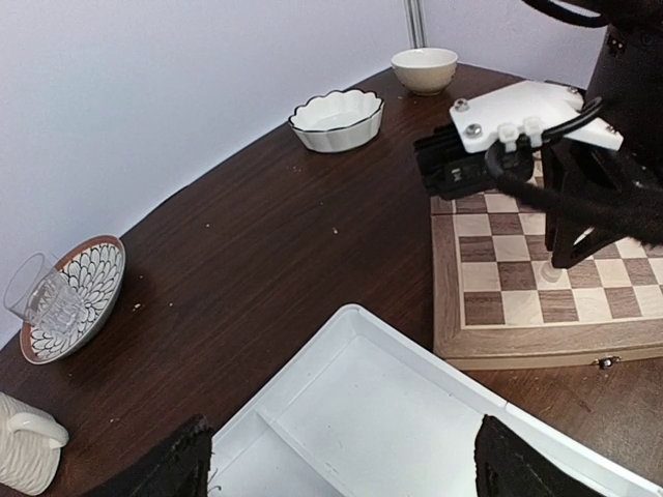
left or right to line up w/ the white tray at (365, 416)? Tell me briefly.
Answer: Looks like right.
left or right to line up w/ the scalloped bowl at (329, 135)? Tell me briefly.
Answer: Looks like left.
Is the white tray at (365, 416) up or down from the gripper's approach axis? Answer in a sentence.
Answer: For pointing at the white tray at (365, 416), the required vertical shift in the end effector's frame is down.
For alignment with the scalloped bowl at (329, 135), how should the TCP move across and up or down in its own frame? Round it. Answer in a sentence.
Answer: Move the gripper 2 centimetres to the left and 5 centimetres up.
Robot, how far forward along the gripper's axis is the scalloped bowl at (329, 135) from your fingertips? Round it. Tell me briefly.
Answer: Close to 40 centimetres.
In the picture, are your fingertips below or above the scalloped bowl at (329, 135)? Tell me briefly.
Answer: The fingertips appear below the scalloped bowl at (329, 135) in the picture.
